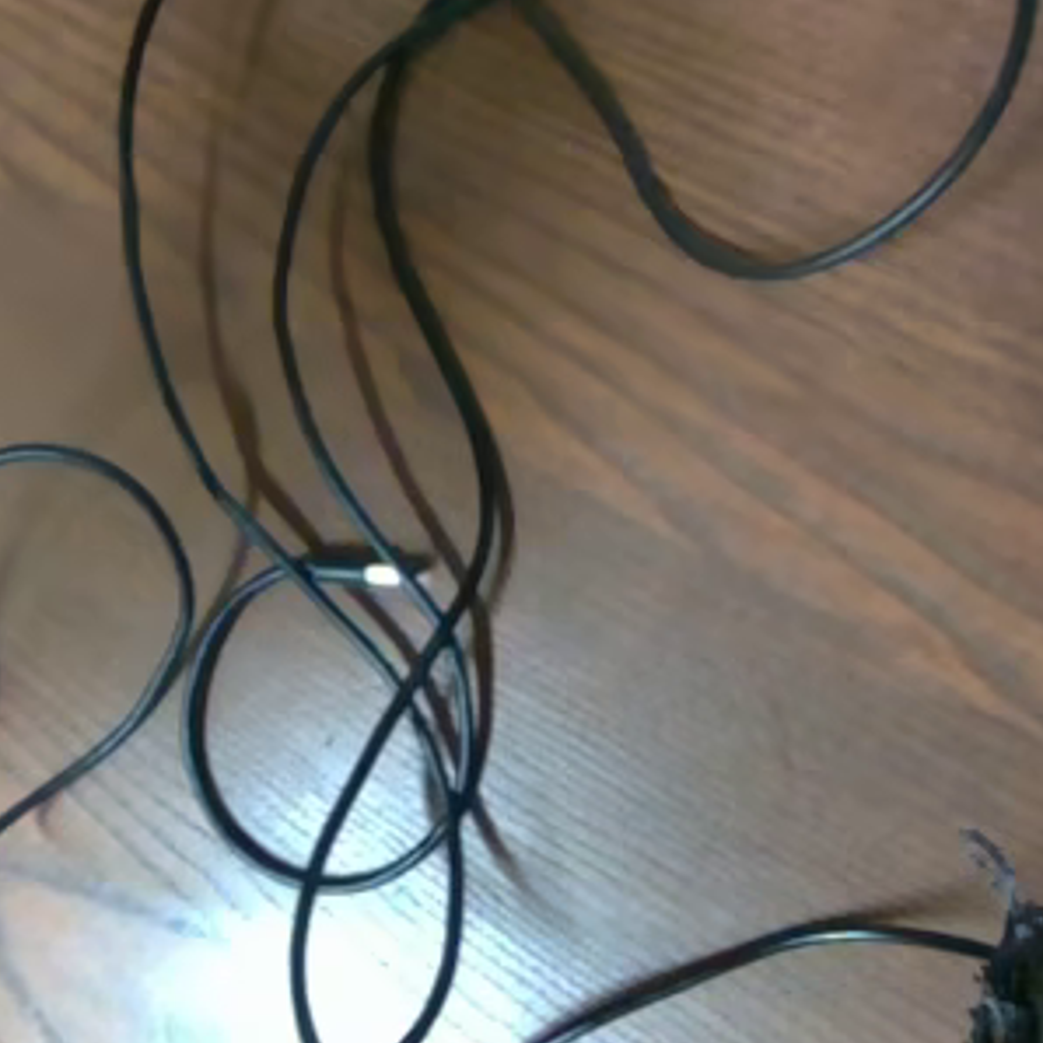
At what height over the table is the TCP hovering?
I'd estimate 240 mm.
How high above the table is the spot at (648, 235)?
Its height is 0 mm.
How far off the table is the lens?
It's 330 mm up.
